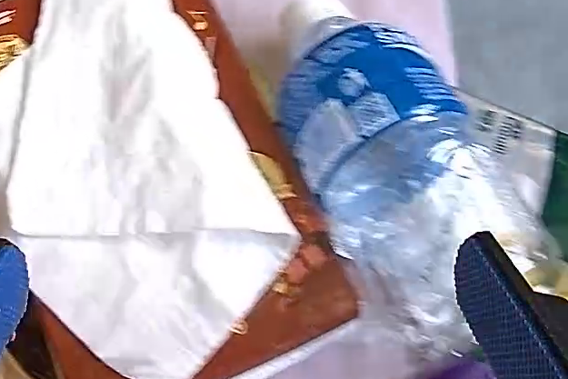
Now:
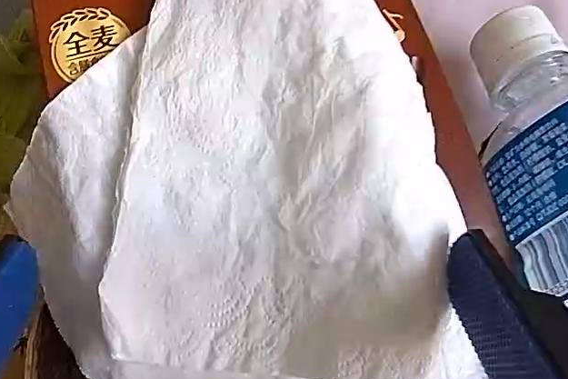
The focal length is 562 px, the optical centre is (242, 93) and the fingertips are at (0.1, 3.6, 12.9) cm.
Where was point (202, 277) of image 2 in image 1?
[66, 180]
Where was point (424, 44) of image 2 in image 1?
[220, 27]
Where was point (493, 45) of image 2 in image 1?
[291, 21]
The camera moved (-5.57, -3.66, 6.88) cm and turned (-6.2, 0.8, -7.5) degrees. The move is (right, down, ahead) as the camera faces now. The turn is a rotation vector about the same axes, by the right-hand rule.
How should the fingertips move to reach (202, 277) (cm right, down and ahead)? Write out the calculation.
In image 1: (66, 180)
Lens distortion: small
With the camera's turn undone = (66, 180) rotated by (6.2, -0.8, 7.5) degrees = (53, 95)
Parallax in y = 95 − 277 = -182 px
Pixels from centre = 95 − 93 = 2 px
Depth = (focal length × move down − pixels from centre × move ahead) / parallax = (562 × (-3.66) − 2 × 6.88) / (-182) = (-2056.92 − 13.76) / (-182) = -2070.68 / (-182) = 11.4 cm
Right of the camera ≈ -0.8 cm
Down from the camera ≈ 3.9 cm
Offset = (right, down, depth) − fingertips = (-0.8, 3.9, 11.4) − (0.1, 3.6, 12.9) = (-0.9, 0.3, -1.5) cm
Would closing now pinch that exact spot? yes
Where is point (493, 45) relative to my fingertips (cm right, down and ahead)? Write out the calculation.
In image 1: (291, 21)
Lens distortion: too large to triangulate
Estimated depth ≈ 16.7 cm
Right of the camera ≈ 8.1 cm
Down from the camera ≈ -1.5 cm
Offset = (right, down, depth) − fingertips = (8.1, -1.5, 16.7) − (0.1, 3.6, 12.9) = (8.0, -5.1, 3.8) cm
Would closing now pinch that exact spot? no
